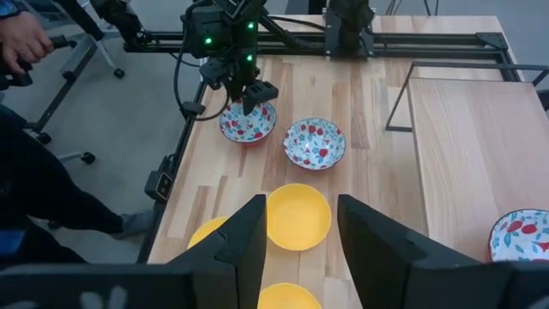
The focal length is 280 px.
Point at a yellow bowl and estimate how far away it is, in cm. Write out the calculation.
Position in the image: (298, 206)
Opposite edges: (298, 184), (298, 250)
Apparent size = 250 - 184 = 66 px
True size ≈ 11.6 cm
Distance from the camera = focal length * true size / apparent size = 280 * 11.6 / 66 = 49.2 cm
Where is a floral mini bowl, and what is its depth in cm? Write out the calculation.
Position in the image: (313, 142)
Opposite edges: (283, 144), (345, 144)
Apparent size = 345 - 283 = 62 px
True size ≈ 12.1 cm
Distance from the camera = focal length * true size / apparent size = 280 * 12.1 / 62 = 54.6 cm
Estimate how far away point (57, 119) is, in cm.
185.9
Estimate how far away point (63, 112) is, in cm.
188.7
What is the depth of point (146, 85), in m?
1.951
